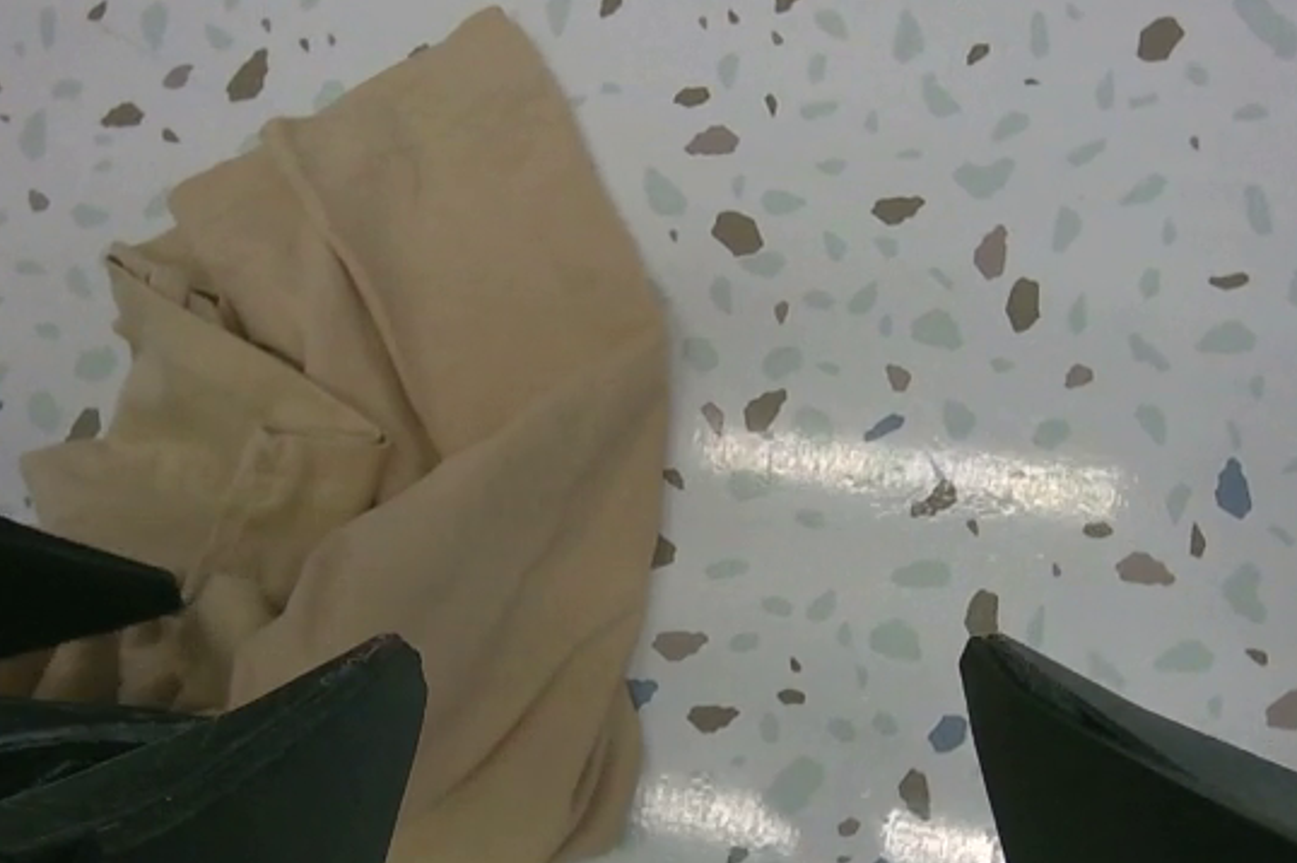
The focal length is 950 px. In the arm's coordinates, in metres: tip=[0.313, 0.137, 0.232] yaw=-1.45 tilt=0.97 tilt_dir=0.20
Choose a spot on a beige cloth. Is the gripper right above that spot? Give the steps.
Beige cloth: pixel (391, 425)
Spot straight below the gripper: (760, 640)
Error right in the image: about -0.133 m
Error up in the image: about 0.079 m
Image right, in the arm's axes = (cos(yaw), sin(yaw)) = (cos(-1.45), sin(-1.45)) = (0.121, -0.993)
Image up, in the arm's axes = (-sin(yaw), cos(yaw)) = (0.993, 0.121)
Move = error right * image right + error up * image up = -0.133 * (0.121, -0.993) + 0.079 * (0.993, 0.121) = (0.062, 0.142) m
New position = tip + move = (0.313, 0.137) + (0.062, 0.142) = (0.375, 0.279) m
Length of the move = sqrt(0.062^2 + 0.142^2) = 0.155 m
Lined up (within 0.02 m)? 0.155 >= 0.02, so no
